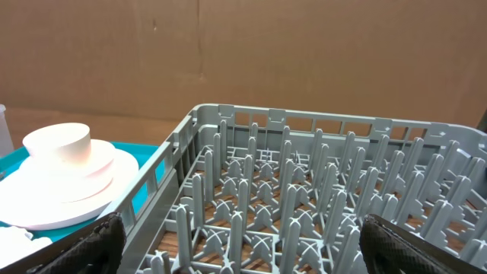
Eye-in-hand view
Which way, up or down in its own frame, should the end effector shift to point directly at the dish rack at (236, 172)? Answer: Down.
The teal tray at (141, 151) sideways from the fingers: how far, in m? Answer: Left by 0.197 m.
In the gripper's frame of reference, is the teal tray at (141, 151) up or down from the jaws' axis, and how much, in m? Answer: Down by 0.155 m.
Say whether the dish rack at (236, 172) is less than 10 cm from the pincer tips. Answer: Nope.
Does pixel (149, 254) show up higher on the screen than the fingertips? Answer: Nope.
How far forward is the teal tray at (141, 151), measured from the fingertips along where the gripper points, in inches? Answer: Around 13.8 in.
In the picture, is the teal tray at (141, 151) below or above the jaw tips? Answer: Above.
